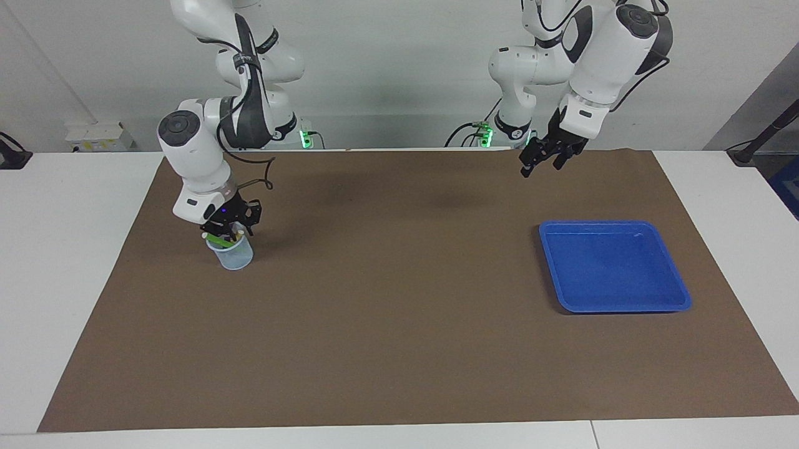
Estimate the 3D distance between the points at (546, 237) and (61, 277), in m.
1.254
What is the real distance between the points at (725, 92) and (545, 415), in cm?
199.0
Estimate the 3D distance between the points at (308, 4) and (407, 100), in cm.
59.2
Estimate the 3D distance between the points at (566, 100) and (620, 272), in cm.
54.7
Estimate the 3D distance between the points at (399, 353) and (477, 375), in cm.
17.9
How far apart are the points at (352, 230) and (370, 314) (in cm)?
25.5
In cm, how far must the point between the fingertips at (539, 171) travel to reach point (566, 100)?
20.3
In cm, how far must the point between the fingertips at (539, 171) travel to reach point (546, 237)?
25.7
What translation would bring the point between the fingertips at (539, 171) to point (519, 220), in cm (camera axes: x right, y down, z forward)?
3.1, 10.6, 24.1
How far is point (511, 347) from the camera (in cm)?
88.3
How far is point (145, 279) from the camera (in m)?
0.964
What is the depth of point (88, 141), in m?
1.848
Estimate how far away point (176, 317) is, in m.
0.910
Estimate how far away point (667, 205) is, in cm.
114.1
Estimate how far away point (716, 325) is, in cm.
92.6
